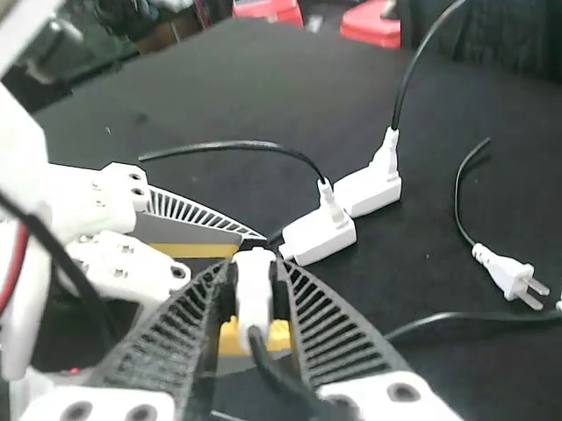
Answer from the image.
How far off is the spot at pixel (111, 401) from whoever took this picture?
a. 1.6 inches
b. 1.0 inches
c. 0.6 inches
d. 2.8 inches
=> d
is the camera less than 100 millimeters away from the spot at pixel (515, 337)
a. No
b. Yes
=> a
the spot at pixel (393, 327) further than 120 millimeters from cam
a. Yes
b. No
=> a
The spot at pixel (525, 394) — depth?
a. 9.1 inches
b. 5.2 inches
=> a
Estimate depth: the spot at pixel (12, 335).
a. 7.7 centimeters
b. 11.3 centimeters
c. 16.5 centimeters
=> b
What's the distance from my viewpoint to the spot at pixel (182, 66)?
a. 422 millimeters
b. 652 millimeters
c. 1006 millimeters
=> b
